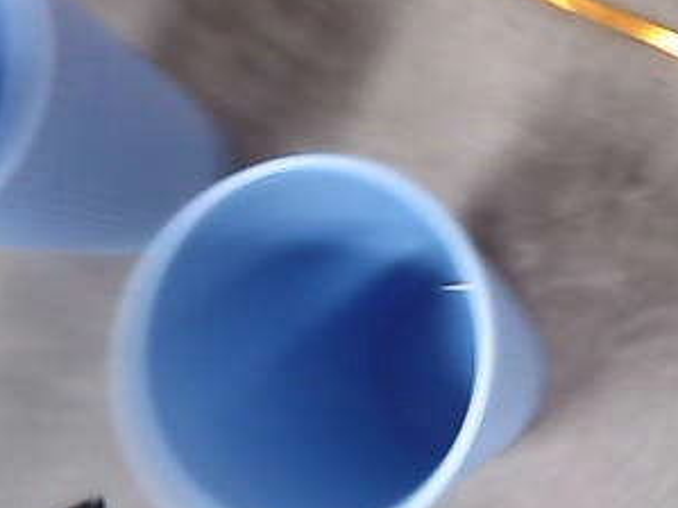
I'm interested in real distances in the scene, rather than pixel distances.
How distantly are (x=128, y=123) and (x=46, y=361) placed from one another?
4.52 inches

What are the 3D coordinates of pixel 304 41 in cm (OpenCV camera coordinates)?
(-1.1, -7.1, 35.5)

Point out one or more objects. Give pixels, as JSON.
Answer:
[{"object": "gold wire rack", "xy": [649, 30]}]

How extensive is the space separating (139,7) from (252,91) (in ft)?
0.191

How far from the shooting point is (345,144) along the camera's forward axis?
0.341 meters

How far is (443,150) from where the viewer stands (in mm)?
326

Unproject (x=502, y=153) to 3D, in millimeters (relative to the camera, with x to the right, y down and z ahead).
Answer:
(51, -32, 317)

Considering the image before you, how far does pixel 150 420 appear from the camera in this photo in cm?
22.5

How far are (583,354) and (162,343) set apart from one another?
128 millimetres

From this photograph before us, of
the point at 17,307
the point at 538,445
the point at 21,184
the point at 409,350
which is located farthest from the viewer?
the point at 17,307

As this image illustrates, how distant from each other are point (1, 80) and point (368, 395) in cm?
14.8

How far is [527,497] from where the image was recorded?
0.296 metres

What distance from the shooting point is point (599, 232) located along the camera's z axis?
300 millimetres

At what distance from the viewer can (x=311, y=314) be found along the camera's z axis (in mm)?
288

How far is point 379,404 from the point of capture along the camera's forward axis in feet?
1.020

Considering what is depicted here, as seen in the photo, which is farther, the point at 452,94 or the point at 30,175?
the point at 452,94

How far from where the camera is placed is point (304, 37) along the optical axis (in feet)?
1.165

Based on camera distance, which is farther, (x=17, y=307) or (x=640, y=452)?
(x=17, y=307)
